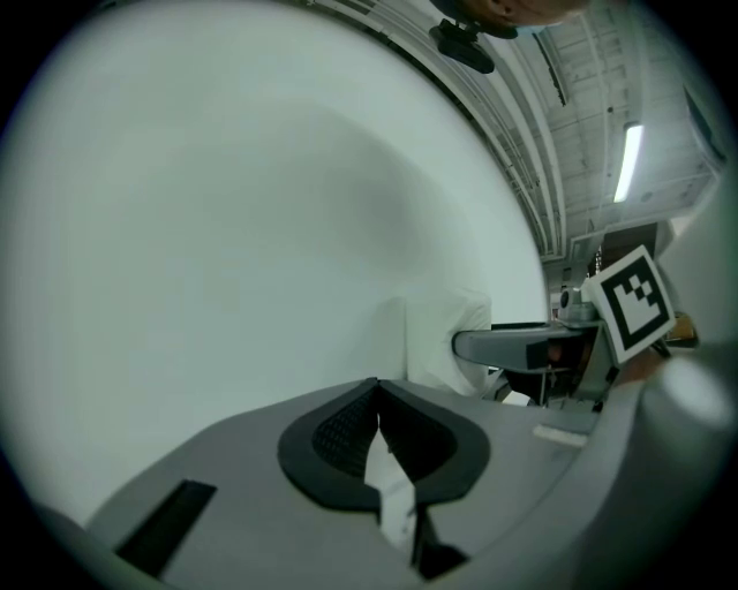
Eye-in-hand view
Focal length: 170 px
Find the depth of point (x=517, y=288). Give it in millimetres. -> About 670 millimetres from the camera.
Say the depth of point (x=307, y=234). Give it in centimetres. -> Around 15.7 centimetres.
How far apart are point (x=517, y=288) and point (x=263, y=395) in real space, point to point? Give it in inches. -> Just about 37.5 inches.
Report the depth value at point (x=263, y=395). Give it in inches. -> Somewhere near 4.7 inches.
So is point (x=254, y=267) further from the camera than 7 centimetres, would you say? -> Yes.
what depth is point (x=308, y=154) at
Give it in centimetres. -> It's about 16.3 centimetres away.
